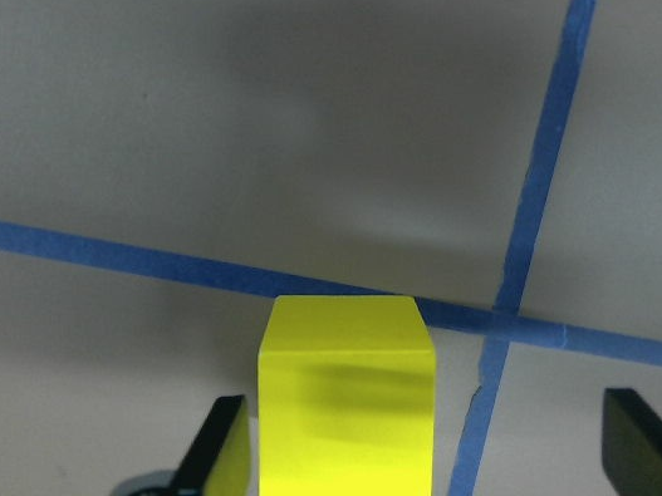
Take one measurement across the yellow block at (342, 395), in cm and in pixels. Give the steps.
Real span: about 4.8 cm
Endpoints: (258, 395), (435, 395)
Span in pixels = 435 - 258 = 177 px
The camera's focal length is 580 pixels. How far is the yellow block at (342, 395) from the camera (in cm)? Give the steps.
Distance from the camera = focal length * real span / span in pixels = 580 * 4.8 / 177 = 15.7 cm
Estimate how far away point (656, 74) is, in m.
0.204
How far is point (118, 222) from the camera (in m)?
0.199
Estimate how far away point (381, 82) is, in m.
0.198
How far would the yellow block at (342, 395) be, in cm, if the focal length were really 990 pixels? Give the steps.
Distance from the camera = focal length * real span / span in pixels = 990 * 4.8 / 177 = 26.8 cm
